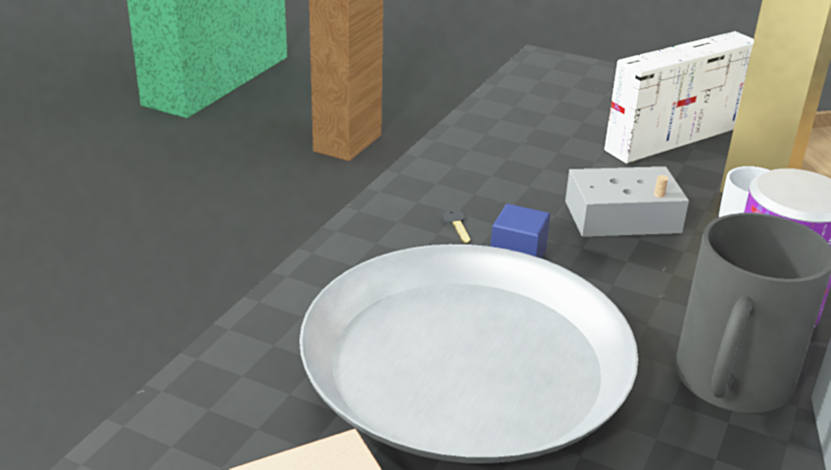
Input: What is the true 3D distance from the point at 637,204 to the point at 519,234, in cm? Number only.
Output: 12.4
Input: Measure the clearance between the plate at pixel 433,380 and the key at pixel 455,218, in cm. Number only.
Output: 5.5
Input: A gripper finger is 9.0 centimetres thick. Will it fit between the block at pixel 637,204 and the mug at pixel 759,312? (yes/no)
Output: Yes
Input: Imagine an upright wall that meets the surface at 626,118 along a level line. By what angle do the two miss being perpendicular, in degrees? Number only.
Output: 90
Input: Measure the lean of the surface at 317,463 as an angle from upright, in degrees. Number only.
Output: 90
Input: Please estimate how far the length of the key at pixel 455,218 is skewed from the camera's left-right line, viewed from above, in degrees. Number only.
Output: 76
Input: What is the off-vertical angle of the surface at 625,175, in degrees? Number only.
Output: 89
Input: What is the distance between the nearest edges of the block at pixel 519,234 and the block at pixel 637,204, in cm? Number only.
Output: 4.3
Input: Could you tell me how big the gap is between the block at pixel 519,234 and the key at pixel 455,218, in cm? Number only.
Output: 2.6
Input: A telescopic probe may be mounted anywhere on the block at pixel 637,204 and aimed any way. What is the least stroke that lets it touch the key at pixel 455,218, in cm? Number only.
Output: 10.0
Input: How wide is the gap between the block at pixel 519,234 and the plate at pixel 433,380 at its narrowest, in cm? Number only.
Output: 1.8
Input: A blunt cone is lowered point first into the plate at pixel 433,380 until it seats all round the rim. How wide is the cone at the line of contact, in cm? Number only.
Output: 23.3
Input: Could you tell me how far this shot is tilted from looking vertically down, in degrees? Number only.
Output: 57
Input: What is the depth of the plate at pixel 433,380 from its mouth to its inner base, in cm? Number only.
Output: 2.3
